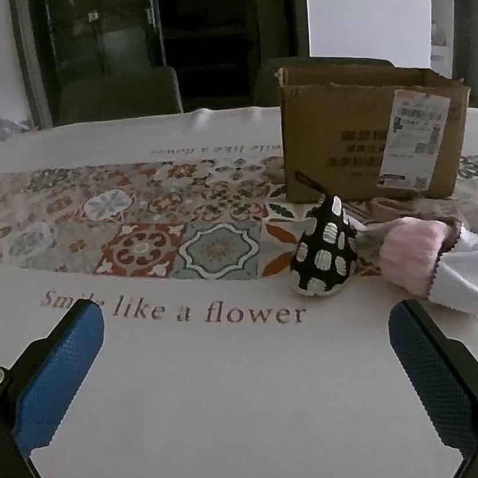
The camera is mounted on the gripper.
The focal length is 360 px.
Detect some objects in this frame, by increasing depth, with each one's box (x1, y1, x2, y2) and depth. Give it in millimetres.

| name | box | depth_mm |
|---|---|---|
| brown cardboard box | [278, 61, 469, 202] | 392 |
| dark chair | [253, 57, 392, 107] | 867 |
| dark chair | [59, 67, 183, 125] | 899 |

